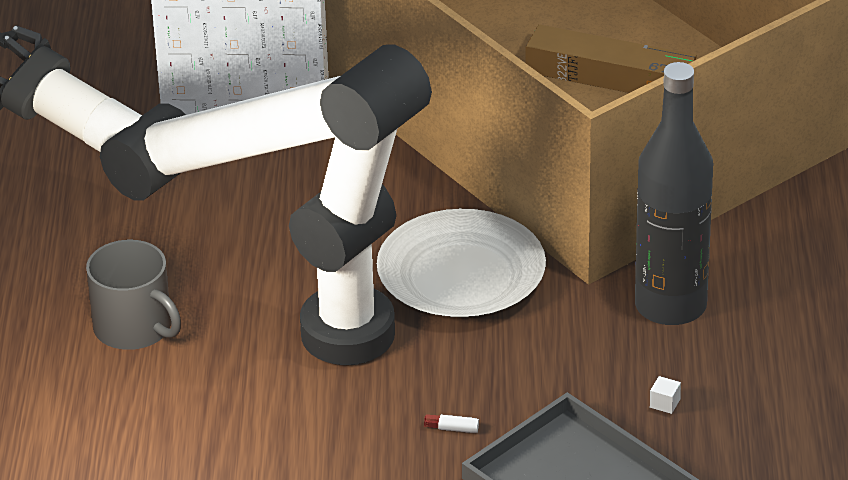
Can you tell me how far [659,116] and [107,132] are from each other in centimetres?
58.8

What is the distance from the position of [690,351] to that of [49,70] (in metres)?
0.758

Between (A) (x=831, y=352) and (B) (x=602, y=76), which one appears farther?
(B) (x=602, y=76)

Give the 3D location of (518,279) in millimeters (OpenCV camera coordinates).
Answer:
(100, 42, 3481)

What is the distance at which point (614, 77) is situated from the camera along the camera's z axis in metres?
3.735

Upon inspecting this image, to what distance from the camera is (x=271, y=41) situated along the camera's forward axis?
362.0 cm

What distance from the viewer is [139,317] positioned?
3.396 meters

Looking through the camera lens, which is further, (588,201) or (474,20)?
(474,20)

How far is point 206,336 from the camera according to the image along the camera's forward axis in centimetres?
343.4

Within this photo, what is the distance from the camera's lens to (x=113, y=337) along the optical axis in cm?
341.4

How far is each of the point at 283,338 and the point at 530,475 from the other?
33.2cm

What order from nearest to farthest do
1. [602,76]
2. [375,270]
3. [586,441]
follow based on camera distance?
[586,441], [375,270], [602,76]

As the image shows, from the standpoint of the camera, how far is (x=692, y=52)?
3.800 metres

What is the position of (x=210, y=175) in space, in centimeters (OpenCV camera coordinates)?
(-23.7, -7.1, 364.5)

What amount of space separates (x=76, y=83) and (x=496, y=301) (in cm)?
51.3

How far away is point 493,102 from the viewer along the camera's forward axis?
137.47 inches

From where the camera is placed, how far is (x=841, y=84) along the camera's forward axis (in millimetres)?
3591
